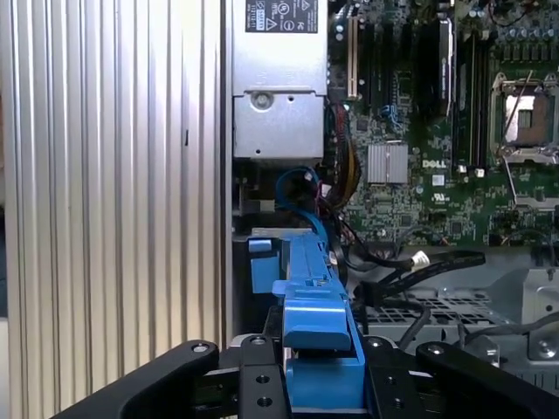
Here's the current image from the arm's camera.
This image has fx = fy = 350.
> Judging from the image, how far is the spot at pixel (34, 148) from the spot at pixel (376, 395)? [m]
0.462m
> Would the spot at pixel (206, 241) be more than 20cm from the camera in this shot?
yes
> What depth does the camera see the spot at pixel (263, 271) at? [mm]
254mm
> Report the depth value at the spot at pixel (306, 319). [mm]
105mm
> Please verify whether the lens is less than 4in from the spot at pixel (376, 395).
yes
